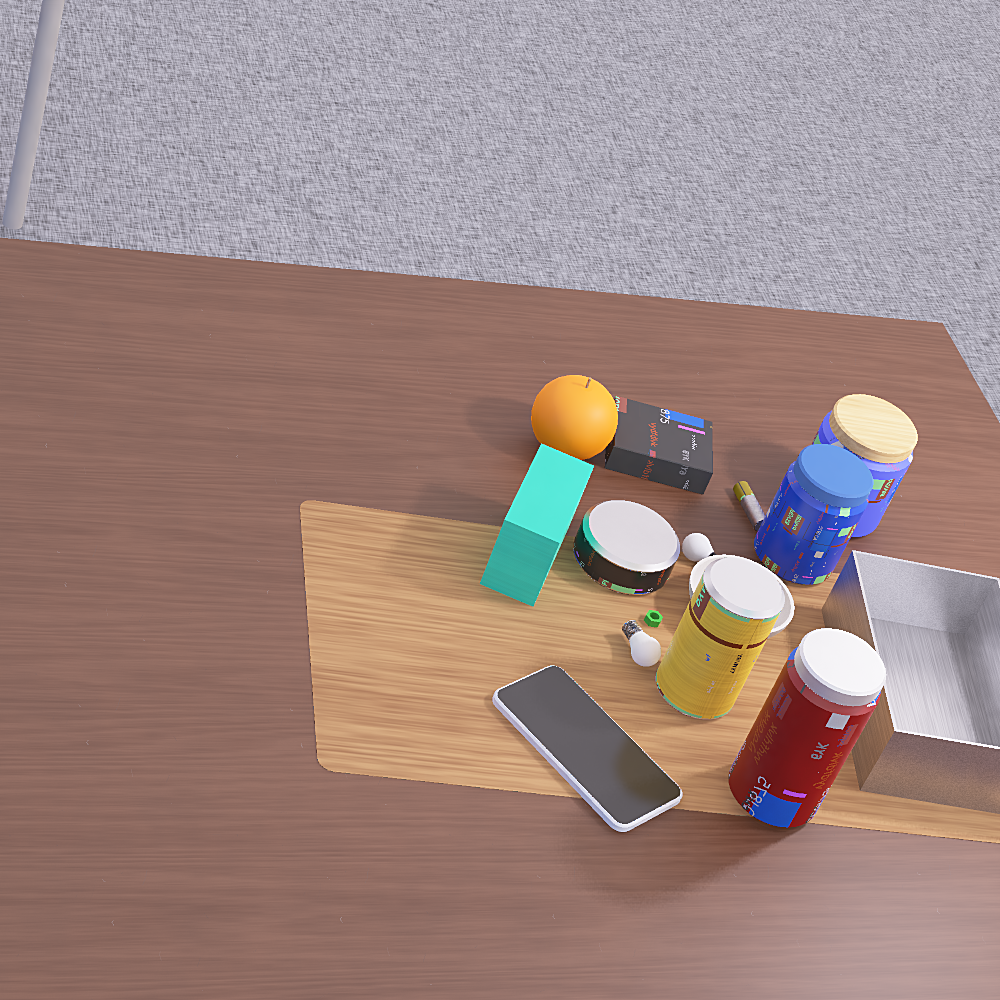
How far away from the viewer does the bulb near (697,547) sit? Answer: 1.96 m
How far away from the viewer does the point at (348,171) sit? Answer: 3.56 m
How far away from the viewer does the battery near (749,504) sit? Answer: 2.03 m
